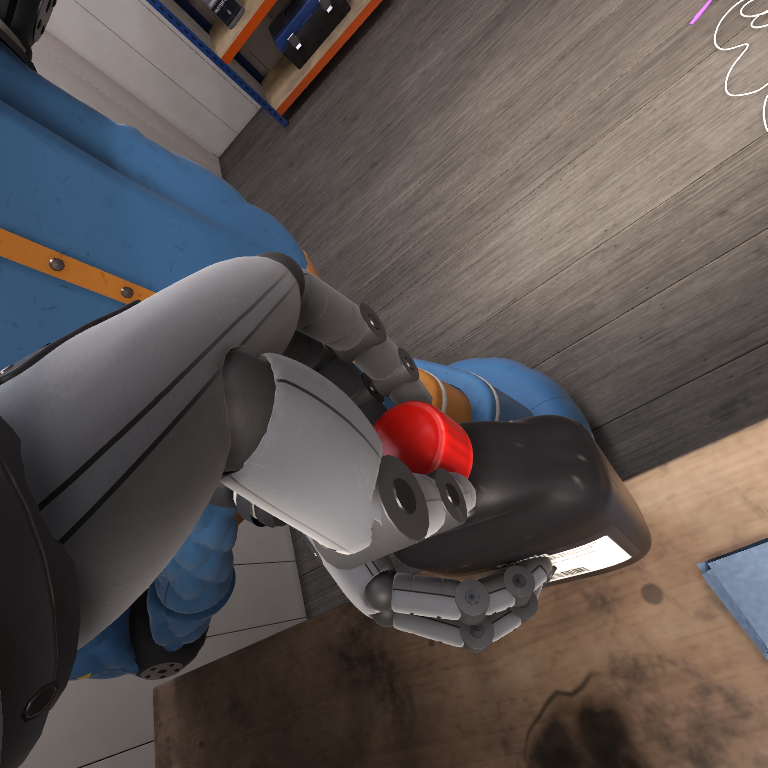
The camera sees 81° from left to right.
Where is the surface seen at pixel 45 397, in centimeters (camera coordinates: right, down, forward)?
(-4.6, 0.2, 6.0)

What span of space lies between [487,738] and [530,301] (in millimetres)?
1205

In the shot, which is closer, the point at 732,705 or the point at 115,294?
the point at 732,705

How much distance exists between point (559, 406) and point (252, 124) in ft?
8.898

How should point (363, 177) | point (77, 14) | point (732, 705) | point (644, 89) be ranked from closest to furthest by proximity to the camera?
point (732, 705) < point (644, 89) < point (363, 177) < point (77, 14)

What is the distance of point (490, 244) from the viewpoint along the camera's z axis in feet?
4.960

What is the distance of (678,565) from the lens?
312 mm

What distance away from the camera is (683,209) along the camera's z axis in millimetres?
1180

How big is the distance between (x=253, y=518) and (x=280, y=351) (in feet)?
0.758

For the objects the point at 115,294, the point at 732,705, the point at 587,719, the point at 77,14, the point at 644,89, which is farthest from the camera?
the point at 77,14

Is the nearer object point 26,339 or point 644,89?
point 26,339

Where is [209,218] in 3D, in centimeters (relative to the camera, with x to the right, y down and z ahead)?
(-16.8, -15.9, 43.0)

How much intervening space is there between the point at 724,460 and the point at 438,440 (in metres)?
0.264

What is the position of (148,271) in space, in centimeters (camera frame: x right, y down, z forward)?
(-20.2, -9.7, 38.4)

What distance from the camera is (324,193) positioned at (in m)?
2.153

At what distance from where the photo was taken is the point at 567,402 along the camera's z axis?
1.086m

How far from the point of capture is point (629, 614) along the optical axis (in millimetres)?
321

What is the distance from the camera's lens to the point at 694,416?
3.441 ft

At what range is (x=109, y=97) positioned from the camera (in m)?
2.332

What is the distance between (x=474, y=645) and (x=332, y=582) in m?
1.437

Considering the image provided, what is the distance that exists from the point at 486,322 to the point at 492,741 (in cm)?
121.7

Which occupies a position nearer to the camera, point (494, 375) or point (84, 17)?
point (494, 375)

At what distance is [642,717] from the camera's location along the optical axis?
0.992 ft
